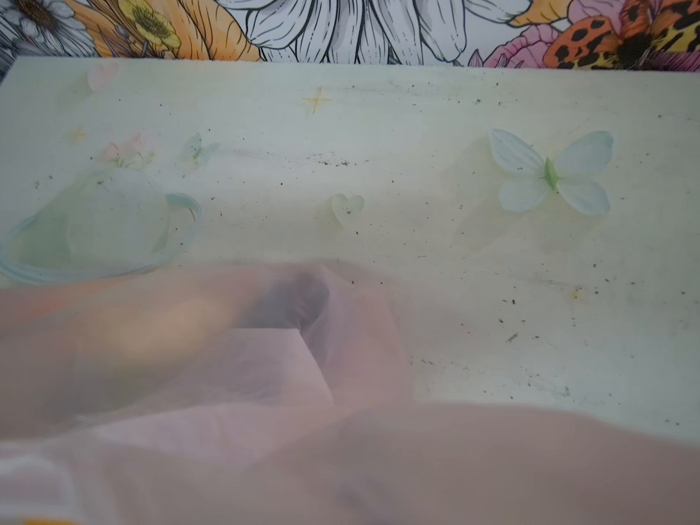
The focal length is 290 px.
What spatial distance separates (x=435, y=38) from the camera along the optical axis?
1.034 feet

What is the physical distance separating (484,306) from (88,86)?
0.577m

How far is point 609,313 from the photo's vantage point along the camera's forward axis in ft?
0.730

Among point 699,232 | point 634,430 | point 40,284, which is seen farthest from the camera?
point 40,284

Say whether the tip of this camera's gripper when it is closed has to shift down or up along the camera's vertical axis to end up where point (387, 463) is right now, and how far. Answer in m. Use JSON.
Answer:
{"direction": "down", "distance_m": 0.080}

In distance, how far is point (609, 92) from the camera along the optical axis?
28.8 centimetres

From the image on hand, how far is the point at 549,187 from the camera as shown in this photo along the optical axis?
26.4cm

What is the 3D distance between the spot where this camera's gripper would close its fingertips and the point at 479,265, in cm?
20.1

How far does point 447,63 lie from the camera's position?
33.4cm

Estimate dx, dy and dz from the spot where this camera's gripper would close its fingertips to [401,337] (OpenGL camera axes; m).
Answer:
(0.041, -0.005, -0.153)

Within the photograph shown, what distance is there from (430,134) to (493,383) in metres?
0.229

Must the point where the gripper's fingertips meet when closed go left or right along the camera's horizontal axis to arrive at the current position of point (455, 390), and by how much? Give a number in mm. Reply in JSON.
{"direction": "right", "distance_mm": 80}

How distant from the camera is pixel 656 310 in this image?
217mm

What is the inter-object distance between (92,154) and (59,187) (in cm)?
5.6

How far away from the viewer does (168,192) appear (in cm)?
35.1

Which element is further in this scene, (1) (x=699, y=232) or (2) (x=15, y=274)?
(2) (x=15, y=274)

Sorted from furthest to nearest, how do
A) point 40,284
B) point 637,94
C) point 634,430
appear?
point 40,284, point 637,94, point 634,430

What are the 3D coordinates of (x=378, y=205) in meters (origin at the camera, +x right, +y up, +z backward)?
(0.028, 0.051, -0.290)

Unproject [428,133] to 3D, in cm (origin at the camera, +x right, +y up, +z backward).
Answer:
(8.2, 12.4, -30.9)

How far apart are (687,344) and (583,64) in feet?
0.868

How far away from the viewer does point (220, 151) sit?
35.7cm

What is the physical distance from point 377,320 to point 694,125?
0.328 metres

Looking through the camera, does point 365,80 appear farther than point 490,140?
Yes

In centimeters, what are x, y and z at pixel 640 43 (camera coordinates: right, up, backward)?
(27.3, 19.1, -27.7)

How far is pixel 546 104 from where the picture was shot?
0.295 meters

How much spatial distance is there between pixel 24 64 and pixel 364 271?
0.620 metres
